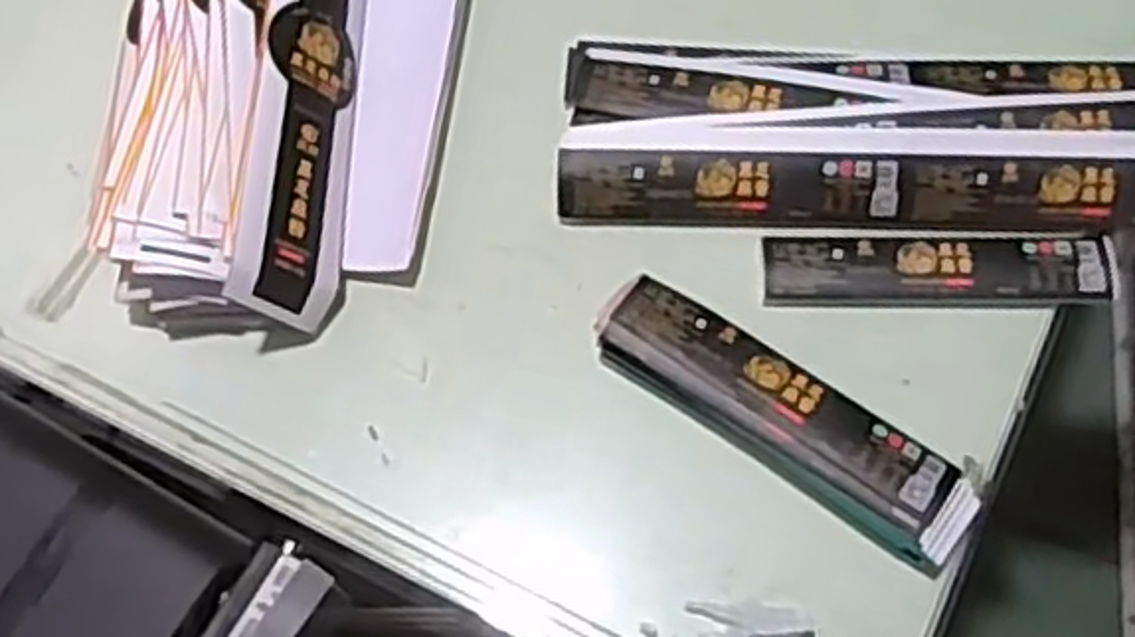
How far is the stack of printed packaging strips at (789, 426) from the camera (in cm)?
60.8
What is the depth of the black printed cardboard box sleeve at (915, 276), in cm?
64.7
